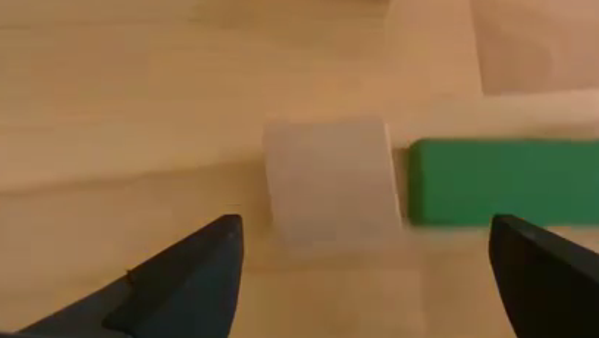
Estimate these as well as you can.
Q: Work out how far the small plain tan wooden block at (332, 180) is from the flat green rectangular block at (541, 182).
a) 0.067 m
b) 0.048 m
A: a
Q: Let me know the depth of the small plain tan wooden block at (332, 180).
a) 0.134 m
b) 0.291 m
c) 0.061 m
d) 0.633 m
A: a
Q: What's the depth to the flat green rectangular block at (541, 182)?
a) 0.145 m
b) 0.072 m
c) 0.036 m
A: a
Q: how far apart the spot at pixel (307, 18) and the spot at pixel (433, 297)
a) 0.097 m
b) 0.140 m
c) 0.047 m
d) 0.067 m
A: a
